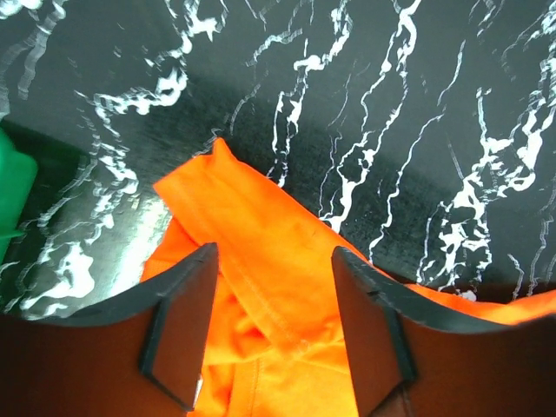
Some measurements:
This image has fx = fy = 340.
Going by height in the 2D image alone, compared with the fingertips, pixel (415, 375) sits lower.
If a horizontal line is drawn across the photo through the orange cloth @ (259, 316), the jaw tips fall above it.
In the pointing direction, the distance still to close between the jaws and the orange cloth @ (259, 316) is 1 cm.
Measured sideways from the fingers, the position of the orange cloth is 1 cm left.
